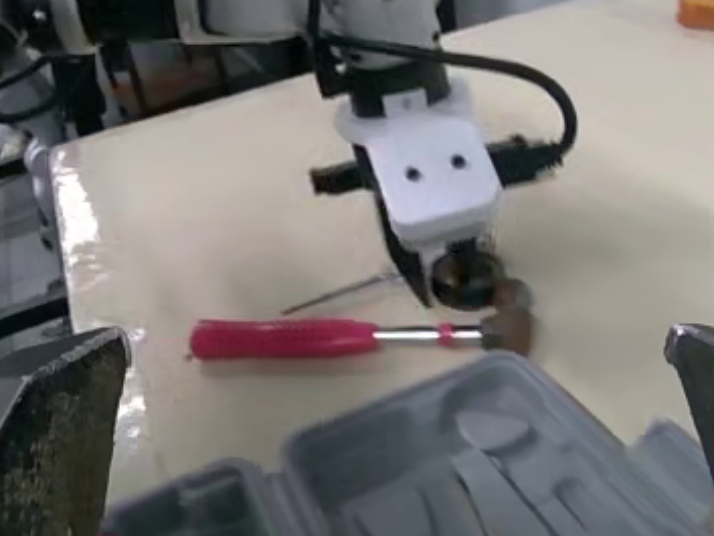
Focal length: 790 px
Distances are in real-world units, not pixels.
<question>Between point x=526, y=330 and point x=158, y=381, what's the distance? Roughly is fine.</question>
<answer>Just about 0.19 m.</answer>
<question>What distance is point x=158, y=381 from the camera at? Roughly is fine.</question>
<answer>0.41 m.</answer>
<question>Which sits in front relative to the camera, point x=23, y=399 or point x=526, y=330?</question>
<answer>The closer one is point x=23, y=399.</answer>
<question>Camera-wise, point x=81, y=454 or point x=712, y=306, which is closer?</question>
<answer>Should be point x=81, y=454.</answer>
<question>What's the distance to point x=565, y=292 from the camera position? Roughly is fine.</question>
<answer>0.43 m or so.</answer>
